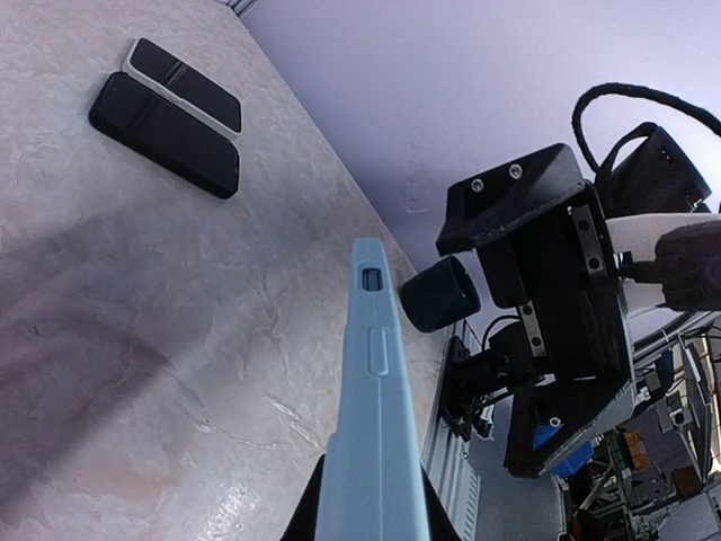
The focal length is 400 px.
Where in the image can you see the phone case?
[373, 429]

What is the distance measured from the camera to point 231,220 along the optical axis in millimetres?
335

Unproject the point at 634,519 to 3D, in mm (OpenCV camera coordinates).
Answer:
(2260, 2050, 2294)

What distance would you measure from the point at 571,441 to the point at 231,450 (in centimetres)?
19.2

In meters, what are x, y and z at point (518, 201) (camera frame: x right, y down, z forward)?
(0.058, -0.026, 0.138)

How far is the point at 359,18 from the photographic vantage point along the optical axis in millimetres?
615

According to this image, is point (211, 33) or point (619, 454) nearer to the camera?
point (211, 33)

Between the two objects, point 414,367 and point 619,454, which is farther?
point 619,454

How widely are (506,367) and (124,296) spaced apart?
18.29 inches

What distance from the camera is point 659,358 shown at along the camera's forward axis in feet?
2.119

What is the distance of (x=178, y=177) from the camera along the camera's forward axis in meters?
0.302

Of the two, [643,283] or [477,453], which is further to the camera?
[477,453]

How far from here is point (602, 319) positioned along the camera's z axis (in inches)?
6.56

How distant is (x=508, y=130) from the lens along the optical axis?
0.615 m

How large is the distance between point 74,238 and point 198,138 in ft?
0.550

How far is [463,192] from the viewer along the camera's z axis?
0.174 m

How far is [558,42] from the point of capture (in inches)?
21.10

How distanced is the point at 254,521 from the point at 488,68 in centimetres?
68.4
